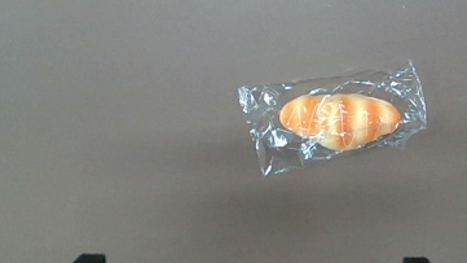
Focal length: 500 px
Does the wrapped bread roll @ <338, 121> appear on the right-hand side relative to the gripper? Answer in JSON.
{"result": true}
